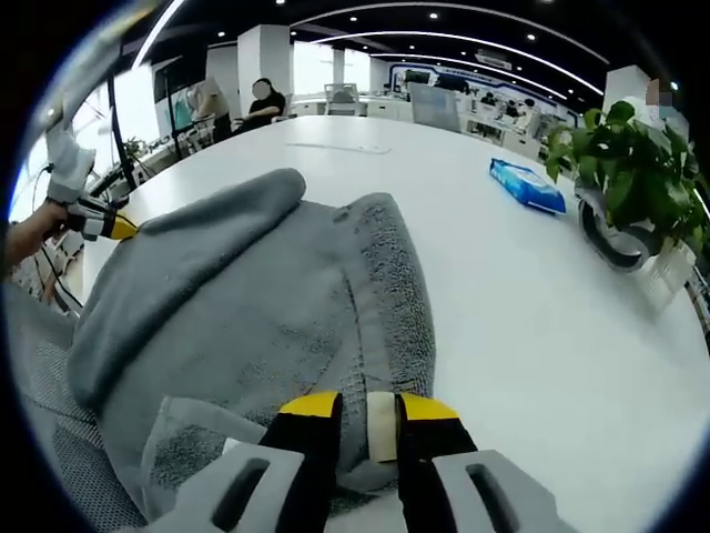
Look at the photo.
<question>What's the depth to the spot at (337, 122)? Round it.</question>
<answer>75 centimeters from the camera.</answer>
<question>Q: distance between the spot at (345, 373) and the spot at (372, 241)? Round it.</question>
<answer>~9 centimeters</answer>
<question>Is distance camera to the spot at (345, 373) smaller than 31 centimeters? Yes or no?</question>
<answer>Yes</answer>
